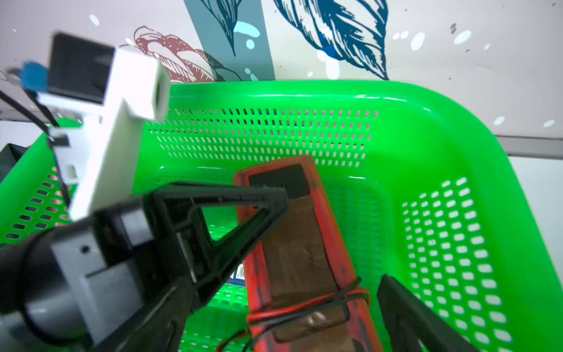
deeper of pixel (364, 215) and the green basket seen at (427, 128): Pixel (364, 215).
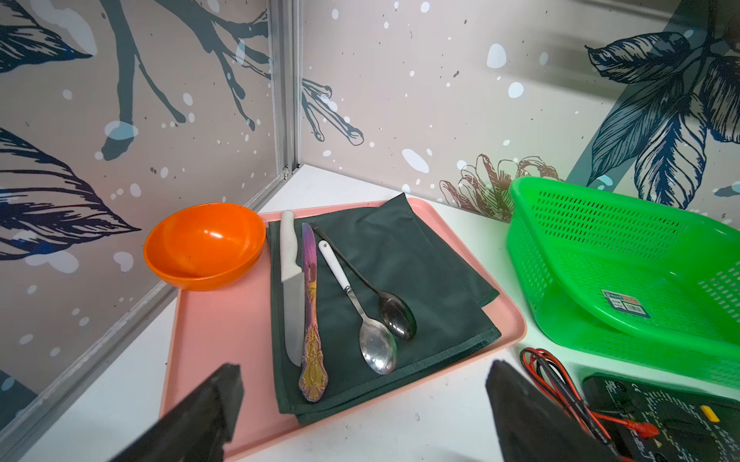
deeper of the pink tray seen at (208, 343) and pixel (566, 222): Pixel (566, 222).
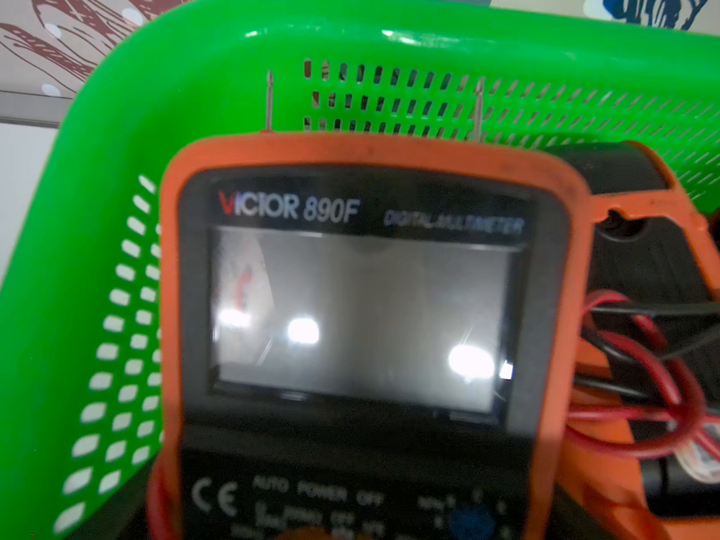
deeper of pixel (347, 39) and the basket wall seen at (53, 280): Pixel (347, 39).
